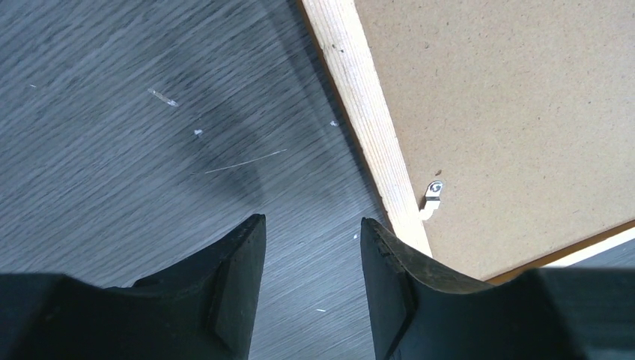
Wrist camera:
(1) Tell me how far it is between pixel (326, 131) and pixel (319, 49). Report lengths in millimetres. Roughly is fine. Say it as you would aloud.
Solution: Thirty-eight millimetres.
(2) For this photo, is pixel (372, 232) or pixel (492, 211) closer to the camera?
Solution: Pixel (372, 232).
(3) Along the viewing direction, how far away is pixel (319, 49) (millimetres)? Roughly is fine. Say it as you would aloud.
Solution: One hundred thirteen millimetres.
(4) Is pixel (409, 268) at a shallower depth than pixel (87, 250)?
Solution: Yes.
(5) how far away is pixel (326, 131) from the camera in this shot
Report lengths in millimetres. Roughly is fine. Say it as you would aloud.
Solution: One hundred forty-two millimetres.
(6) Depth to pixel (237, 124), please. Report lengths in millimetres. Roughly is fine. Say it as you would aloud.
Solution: One hundred thirty-one millimetres.
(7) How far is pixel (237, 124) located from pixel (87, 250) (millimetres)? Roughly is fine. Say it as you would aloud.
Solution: Ninety-seven millimetres.
